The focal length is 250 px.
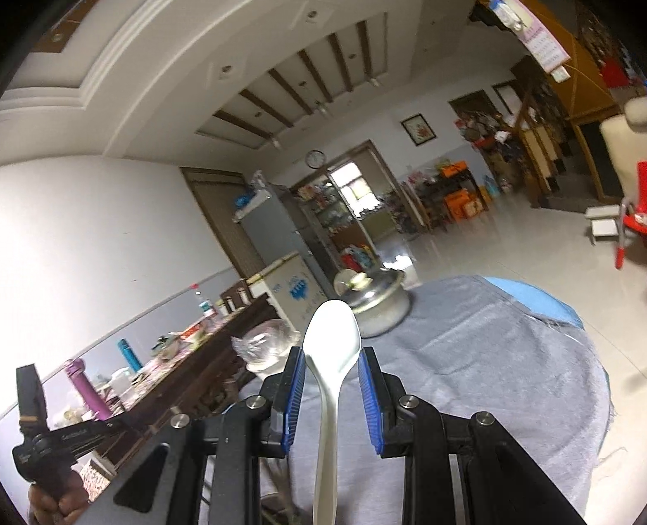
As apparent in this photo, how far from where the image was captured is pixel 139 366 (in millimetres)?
1014

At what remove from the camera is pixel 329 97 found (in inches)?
134.14

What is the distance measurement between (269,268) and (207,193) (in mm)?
1667

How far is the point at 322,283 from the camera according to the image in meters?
3.123

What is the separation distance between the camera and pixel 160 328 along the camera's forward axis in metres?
1.560

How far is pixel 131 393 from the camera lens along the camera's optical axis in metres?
0.510

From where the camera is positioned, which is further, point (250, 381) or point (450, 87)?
point (450, 87)

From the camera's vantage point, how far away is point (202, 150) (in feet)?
9.377

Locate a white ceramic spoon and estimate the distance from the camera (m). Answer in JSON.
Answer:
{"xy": [332, 359], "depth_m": 0.124}

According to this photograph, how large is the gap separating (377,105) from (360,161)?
1.233m

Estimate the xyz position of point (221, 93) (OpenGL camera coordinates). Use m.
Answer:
(-1.048, 1.778, -2.053)

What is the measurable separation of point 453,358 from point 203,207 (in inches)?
120.44

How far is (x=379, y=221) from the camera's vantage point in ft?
16.839

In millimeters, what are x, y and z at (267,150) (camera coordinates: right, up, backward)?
(-1009, 2062, -4246)

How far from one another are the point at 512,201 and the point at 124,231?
4770mm

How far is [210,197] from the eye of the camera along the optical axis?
3.025 meters

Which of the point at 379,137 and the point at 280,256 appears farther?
the point at 379,137

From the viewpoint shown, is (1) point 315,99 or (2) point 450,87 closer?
(1) point 315,99
